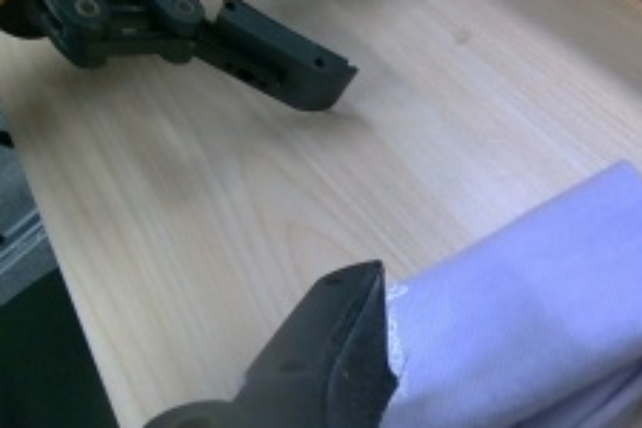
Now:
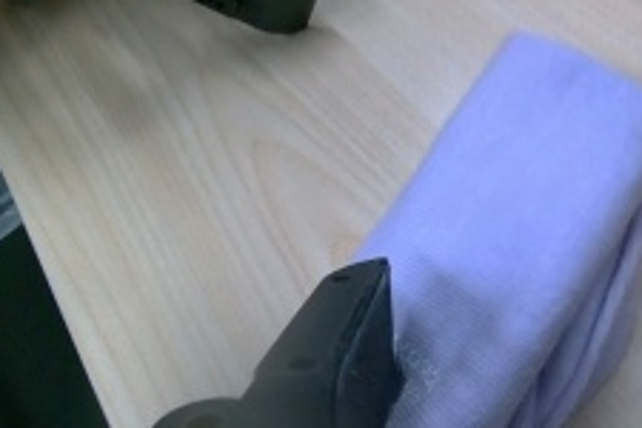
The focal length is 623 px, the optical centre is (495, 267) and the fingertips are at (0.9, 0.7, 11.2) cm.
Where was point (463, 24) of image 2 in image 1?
[487, 128]
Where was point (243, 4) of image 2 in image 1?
[285, 85]
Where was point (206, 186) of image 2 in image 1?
[243, 265]
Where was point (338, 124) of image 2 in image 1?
[367, 212]
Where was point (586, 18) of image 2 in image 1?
[597, 129]
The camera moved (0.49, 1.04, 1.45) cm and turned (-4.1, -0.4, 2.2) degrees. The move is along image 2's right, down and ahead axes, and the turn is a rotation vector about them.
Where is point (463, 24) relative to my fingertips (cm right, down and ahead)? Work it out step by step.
Same point in image 1: (487, 128)
Lens distortion: small
Corrected for the turn = (487, 128) rotated by (4.1, 0.4, -2.2) degrees = (485, 81)
Disparity in y = 81 - 24 = 57 px
Pixels from centre = 81 - 267 = -186 px
Depth = (focal length · move down - pixels from centre · move ahead) / disparity = (623 · 1.04 - (-186) · 1.45) / 57 = (647.92 - (-269.7)) / 57 = 917.62 / 57 = 16.1 cm
Right of the camera = (x - centre x) · depth / focal length = (463 - 495) · 16.1 / 623 = -0.8 cm
Down from the camera = (y - centre y) · depth / focal length = (24 - 267) · 16.1 / 623 = -6.3 cm
Offset = (right, down, depth) - fingertips = (-0.8, -6.3, 16.1) - (0.9, 0.7, 11.2) = (-1.7, -7.0, 4.9) cm
Between the fingers? no
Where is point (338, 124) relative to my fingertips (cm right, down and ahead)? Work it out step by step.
Same point in image 1: (367, 212)
Lens distortion: small
Corrected for the turn = (367, 212) rotated by (4.1, 0.4, -2.2) degrees = (368, 172)
Disparity in y = 172 - 124 = 48 px
Pixels from centre = 172 - 267 = -95 px
Depth = (focal length · move down - pixels from centre · move ahead) / disparity = (623 · 1.04 - (-95) · 1.45) / 48 = (647.92 - (-137.75)) / 48 = 785.67 / 48 = 16.4 cm
Right of the camera = (x - centre x) · depth / focal length = (338 - 495) · 16.4 / 623 = -4.1 cm
Down from the camera = (y - centre y) · depth / focal length = (124 - 267) · 16.4 / 623 = -3.8 cm
Offset = (right, down, depth) - fingertips = (-4.1, -3.8, 16.4) - (0.9, 0.7, 11.2) = (-5.0, -4.5, 5.2) cm
Between the fingers? no
